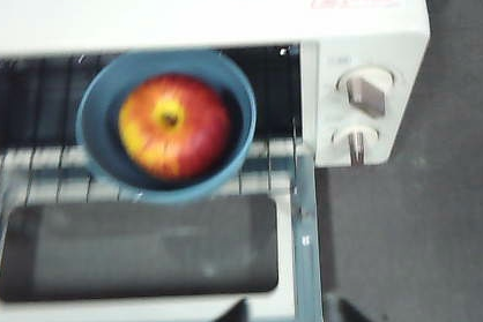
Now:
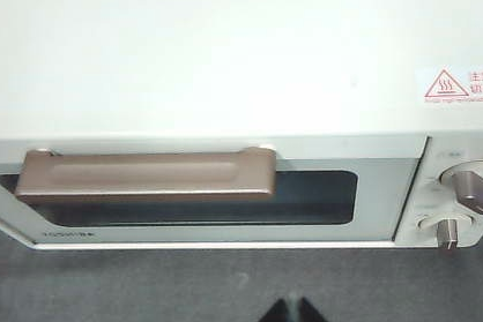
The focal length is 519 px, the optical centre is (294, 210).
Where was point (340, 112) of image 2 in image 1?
[237, 22]
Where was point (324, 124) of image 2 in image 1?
[223, 33]
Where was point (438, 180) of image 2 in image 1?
[335, 88]
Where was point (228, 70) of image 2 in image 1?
out of view
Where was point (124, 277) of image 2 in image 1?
[70, 208]
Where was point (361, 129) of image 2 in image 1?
[255, 37]
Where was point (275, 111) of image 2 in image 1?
[179, 23]
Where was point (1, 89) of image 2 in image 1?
out of view
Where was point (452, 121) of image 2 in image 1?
[334, 27]
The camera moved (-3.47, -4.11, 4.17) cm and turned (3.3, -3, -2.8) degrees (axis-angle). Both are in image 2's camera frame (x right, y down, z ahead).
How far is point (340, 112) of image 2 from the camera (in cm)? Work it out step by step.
Same point in image 1: (237, 22)
Lens distortion: small
With the camera's turn undone = (237, 22) rotated by (-3.3, 3, 2.8) degrees = (273, 54)
Shift in x = 273 − 340 = -67 px
Pixels from centre = 273 − 294 = -21 px
Depth = (focal length × move right − pixels from centre × move ahead) / shift = (519 × (-3.47) − (-21) × 4.17) / (-67) = (-1800.93 − (-87.57)) / (-67) = -1713.36 / (-67) = 25.6 cm
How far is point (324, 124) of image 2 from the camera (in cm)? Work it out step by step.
Same point in image 1: (223, 33)
Lens distortion: small
With the camera's turn undone = (223, 33) rotated by (-3.3, 3, 2.8) degrees = (259, 64)
Shift in x = 259 − 324 = -65 px
Pixels from centre = 259 − 294 = -35 px
Depth = (focal length × move right − pixels from centre × move ahead) / shift = (519 × (-3.47) − (-35) × 4.17) / (-65) = (-1800.93 − (-145.95)) / (-65) = -1654.98 / (-65) = 25.5 cm
